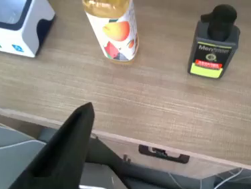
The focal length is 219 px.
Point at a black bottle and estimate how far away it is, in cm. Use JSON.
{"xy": [213, 43], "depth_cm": 30.8}
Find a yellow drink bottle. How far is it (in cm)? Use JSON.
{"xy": [113, 30], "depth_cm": 31.8}
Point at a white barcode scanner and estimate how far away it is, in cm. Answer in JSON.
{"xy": [7, 25], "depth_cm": 36.9}
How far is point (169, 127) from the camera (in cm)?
37.6
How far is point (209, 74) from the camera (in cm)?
37.6
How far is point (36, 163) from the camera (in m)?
0.080
